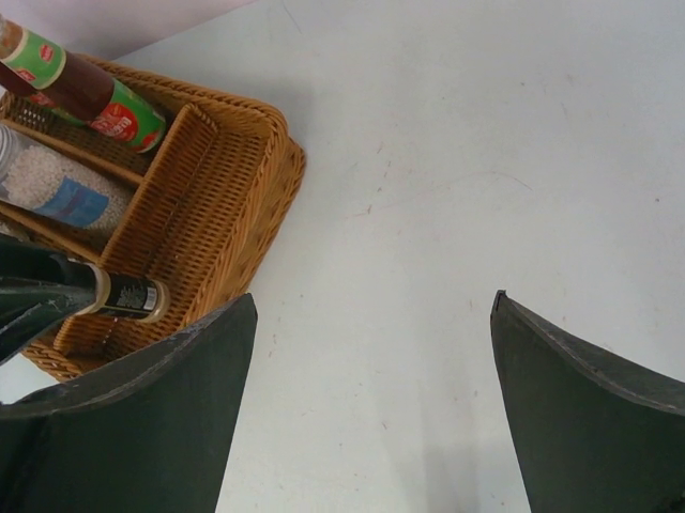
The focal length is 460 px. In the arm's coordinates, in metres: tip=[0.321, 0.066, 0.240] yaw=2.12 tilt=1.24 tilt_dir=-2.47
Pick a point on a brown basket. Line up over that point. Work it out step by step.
Brown basket: at (216, 186)
Spot straight below the gripper: (468, 369)
Offset right in the image ~ -0.244 m
Offset up in the image ~ 0.189 m
Image right, in the arm's axes = (cos(yaw), sin(yaw)) = (cos(2.12), sin(2.12)) = (-0.522, 0.853)
Image up, in the arm's axes = (-sin(yaw), cos(yaw)) = (-0.853, -0.522)
Move = offset right * image right + offset up * image up = -0.244 * (-0.522, 0.853) + 0.189 * (-0.853, -0.522) = (-0.034, -0.307) m
Goal = tip + move = (0.321, 0.066) + (-0.034, -0.307) = (0.287, -0.241) m
Distance to move = sqrt((-0.034)**2 + (-0.307)**2) = 0.309 m
Lined up to begin with (within 0.02 m)? 0.309 >= 0.02, so no
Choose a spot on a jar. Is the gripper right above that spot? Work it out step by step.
Jar: at (2, 165)
Spot straight below the gripper: (468, 369)
Offset right in the image ~ -0.340 m
Offset up in the image ~ 0.155 m
Image right, in the arm's axes = (cos(yaw), sin(yaw)) = (cos(2.12), sin(2.12)) = (-0.522, 0.853)
Image up, in the arm's axes = (-sin(yaw), cos(yaw)) = (-0.853, -0.522)
Move = offset right * image right + offset up * image up = -0.340 * (-0.522, 0.853) + 0.155 * (-0.853, -0.522) = (0.045, -0.371) m
Goal = tip + move = (0.321, 0.066) + (0.045, -0.371) = (0.366, -0.305) m
Distance to move = sqrt(0.045**2 + (-0.371)**2) = 0.374 m
Lined up (within 0.02 m)? 0.374 >= 0.02, so no
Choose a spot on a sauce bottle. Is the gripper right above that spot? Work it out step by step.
Sauce bottle: at (77, 84)
Spot straight below the gripper: (468, 369)
Offset right in the image ~ -0.311 m
Offset up in the image ~ 0.243 m
Image right, in the arm's axes = (cos(yaw), sin(yaw)) = (cos(2.12), sin(2.12)) = (-0.522, 0.853)
Image up, in the arm's axes = (-sin(yaw), cos(yaw)) = (-0.853, -0.522)
Move = offset right * image right + offset up * image up = -0.311 * (-0.522, 0.853) + 0.243 * (-0.853, -0.522) = (-0.045, -0.392) m
Goal = tip + move = (0.321, 0.066) + (-0.045, -0.392) = (0.276, -0.326) m
Distance to move = sqrt((-0.045)**2 + (-0.392)**2) = 0.395 m
Lined up (within 0.02 m)? 0.395 >= 0.02, so no
